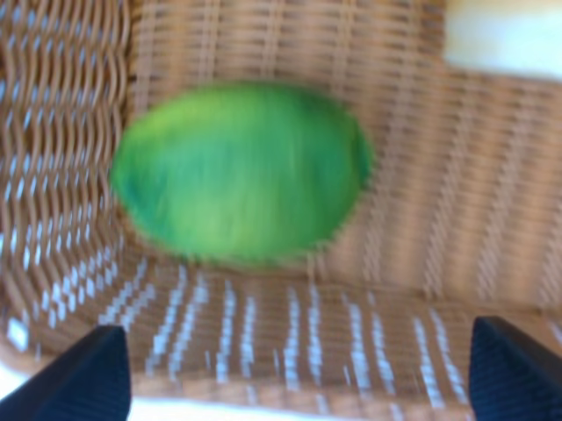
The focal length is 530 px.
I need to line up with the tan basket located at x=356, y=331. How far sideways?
1.0 in right
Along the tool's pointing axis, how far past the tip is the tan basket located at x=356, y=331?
About 2.8 in
